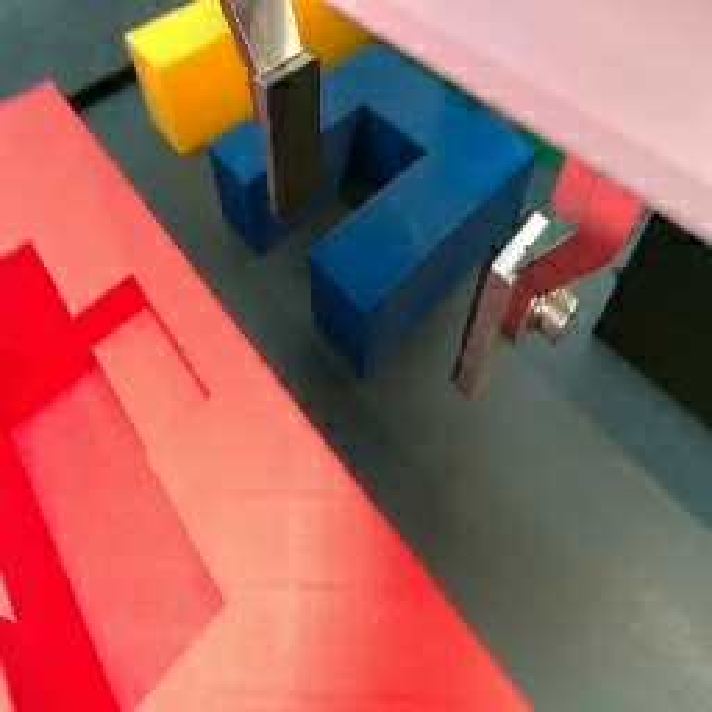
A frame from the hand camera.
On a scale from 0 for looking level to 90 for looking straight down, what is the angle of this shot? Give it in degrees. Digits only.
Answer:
53
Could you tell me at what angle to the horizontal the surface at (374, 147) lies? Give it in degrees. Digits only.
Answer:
89
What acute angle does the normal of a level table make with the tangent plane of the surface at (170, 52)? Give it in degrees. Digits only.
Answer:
88
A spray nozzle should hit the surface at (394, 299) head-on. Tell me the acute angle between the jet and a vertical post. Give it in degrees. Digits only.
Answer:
89
